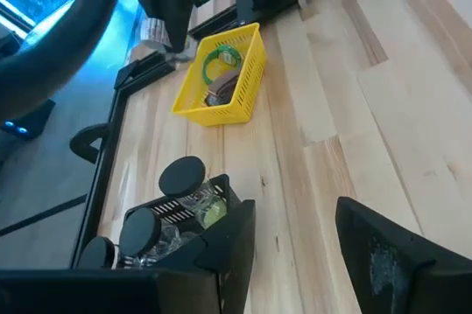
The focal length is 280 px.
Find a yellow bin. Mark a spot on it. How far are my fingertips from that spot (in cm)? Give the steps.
Where the fingertips would meet: at (299, 209), depth ≈ 11.0 cm
Yellow bin: at (243, 38), depth ≈ 43.7 cm
Forward = object depth - fingertip depth = 43.7 - 11.0 = 32.7 cm
Right of the fingertips ≈ -5.7 cm
Down from the fingertips ≈ -20.8 cm
Total distance = √(forward² + right² + down²) = √(32.7² + (-5.7)² + (-20.8)²) = 39.2 cm
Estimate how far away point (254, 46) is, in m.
0.400
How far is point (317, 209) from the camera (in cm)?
30.1
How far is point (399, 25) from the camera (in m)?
0.366
